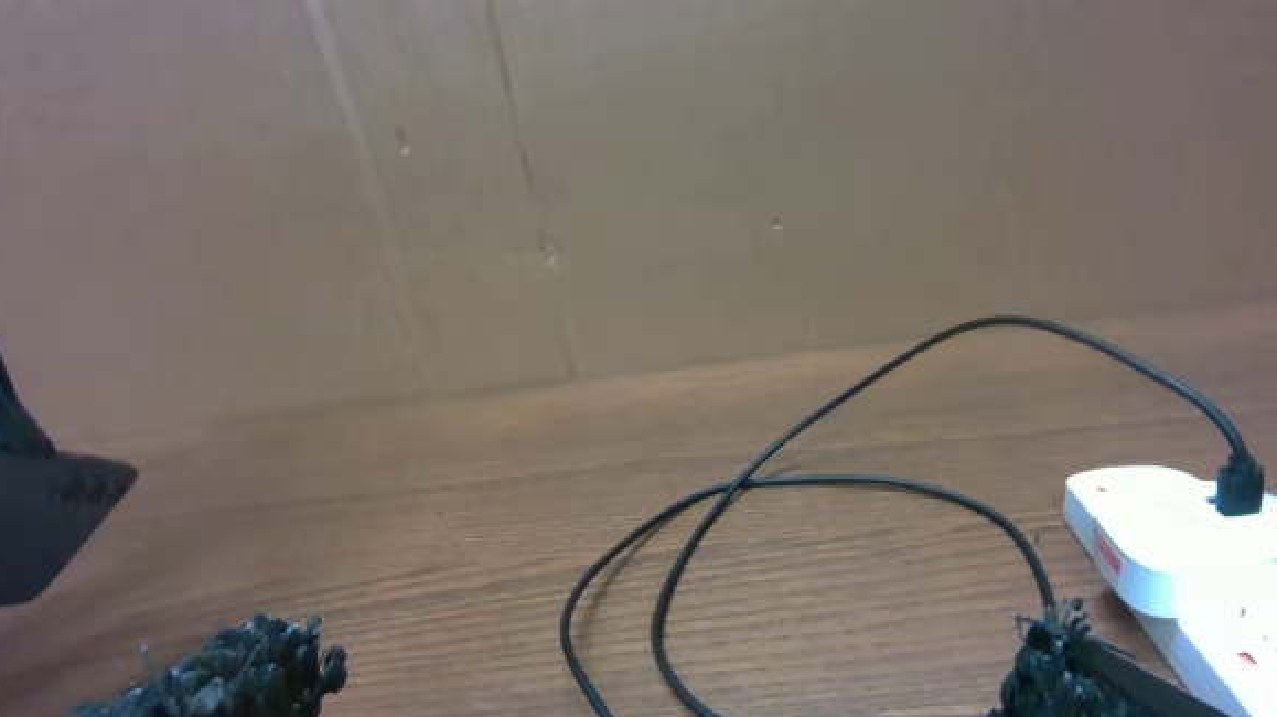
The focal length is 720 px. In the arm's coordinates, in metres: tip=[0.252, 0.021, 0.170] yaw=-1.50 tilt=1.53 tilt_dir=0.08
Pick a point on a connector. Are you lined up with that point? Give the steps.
Connector: at (1242, 473)
Going straight down, the gripper lands: below the picture
Error right in the picture ≈ 0.200 m
Error up in the picture ≈ 0.158 m
Picture right, in the arm's axes = (cos(yaw), sin(yaw)) = (cos(-1.50), sin(-1.50)) = (0.071, -0.997)
Picture up, in the arm's axes = (-sin(yaw), cos(yaw)) = (0.997, 0.071)
Move = error right × picture right + error up × picture up = 0.200 × (0.071, -0.997) + 0.158 × (0.997, 0.071) = (0.172, -0.188) m
Goal = tip + move = (0.252, 0.021) + (0.172, -0.188) = (0.424, -0.167) m
Length of the move = √(0.172² + (-0.188)²) = 0.255 m
Lined up (within 0.02 m)? 0.255 ≥ 0.02, so no
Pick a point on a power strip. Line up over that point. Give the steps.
Power strip: at (1273, 654)
Going straight down, the gripper lands: below the picture
Error right in the picture ≈ 0.193 m
Error up in the picture ≈ 0.120 m
Picture right, in the arm's axes = (cos(yaw), sin(yaw)) = (cos(-1.50), sin(-1.50)) = (0.071, -0.997)
Picture up, in the arm's axes = (-sin(yaw), cos(yaw)) = (0.997, 0.071)
Move = error right × picture right + error up × picture up = 0.193 × (0.071, -0.997) + 0.120 × (0.997, 0.071) = (0.133, -0.184) m
Goal = tip + move = (0.252, 0.021) + (0.133, -0.184) = (0.385, -0.163) m
Length of the move = √(0.133² + (-0.184)²) = 0.227 m
Lined up before moving (within 0.02 m)? 0.227 ≥ 0.02, so no
